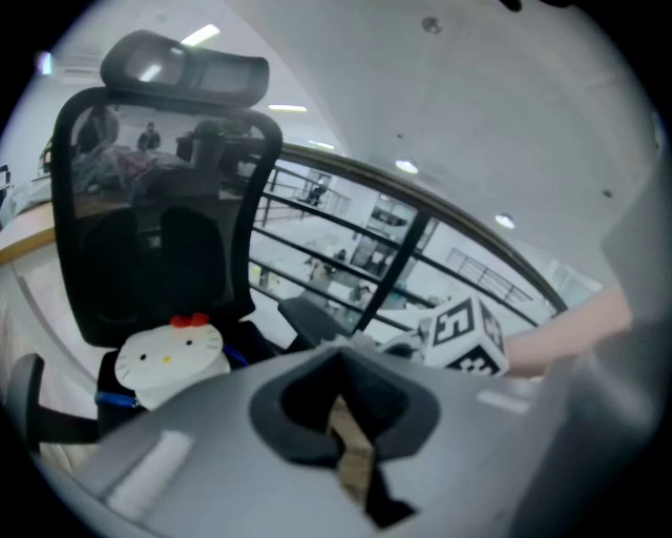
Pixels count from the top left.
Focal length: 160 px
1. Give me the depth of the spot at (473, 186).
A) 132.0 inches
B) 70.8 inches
A
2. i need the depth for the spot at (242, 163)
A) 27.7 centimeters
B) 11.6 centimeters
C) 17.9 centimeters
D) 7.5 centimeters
A
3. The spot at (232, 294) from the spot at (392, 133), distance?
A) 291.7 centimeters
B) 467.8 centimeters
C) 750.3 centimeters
B
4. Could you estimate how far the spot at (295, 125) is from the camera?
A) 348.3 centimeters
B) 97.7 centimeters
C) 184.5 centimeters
A
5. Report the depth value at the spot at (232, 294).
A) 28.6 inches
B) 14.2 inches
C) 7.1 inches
B
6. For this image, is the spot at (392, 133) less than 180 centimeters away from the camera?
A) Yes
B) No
B
